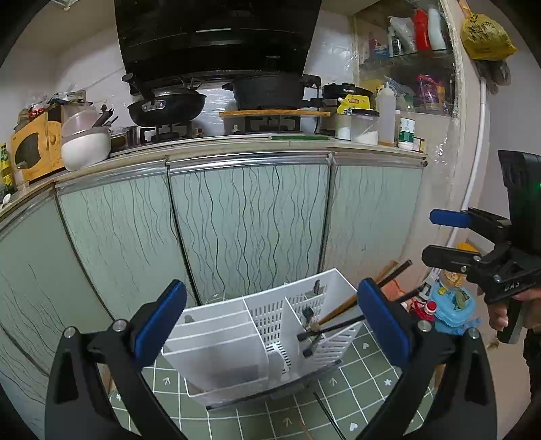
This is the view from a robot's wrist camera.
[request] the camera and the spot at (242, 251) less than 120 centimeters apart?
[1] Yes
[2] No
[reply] [1]
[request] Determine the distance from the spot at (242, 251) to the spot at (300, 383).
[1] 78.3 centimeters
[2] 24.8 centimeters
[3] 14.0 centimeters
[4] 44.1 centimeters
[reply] [4]
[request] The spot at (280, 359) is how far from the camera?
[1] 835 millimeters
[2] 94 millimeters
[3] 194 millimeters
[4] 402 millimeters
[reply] [3]
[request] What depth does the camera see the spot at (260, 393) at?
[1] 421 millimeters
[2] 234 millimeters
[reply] [2]
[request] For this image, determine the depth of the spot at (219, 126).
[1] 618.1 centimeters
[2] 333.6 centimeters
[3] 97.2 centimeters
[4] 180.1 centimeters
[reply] [3]
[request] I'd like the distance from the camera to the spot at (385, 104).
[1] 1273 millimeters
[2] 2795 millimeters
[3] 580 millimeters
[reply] [3]
